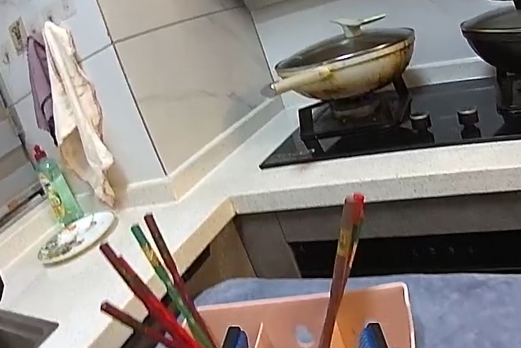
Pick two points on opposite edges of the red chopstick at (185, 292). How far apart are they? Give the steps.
True size ~ 12.6 cm
Endpoints: (146, 214), (211, 344)
Apparent size = sqrt((211 - 146)**2 + (344 - 214)**2) = 145 px
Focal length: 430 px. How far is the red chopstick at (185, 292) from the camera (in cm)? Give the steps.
Distance = focal length * true size / apparent size = 430 * 12.6 / 145 = 37.4 cm
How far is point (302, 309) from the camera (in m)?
0.345
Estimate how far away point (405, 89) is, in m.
1.008
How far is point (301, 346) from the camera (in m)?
0.362
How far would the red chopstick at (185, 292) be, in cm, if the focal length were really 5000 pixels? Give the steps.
Distance = focal length * true size / apparent size = 5000 * 12.6 / 145 = 434.5 cm
